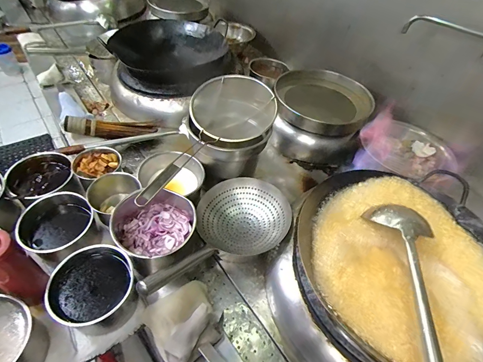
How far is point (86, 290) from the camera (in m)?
0.539
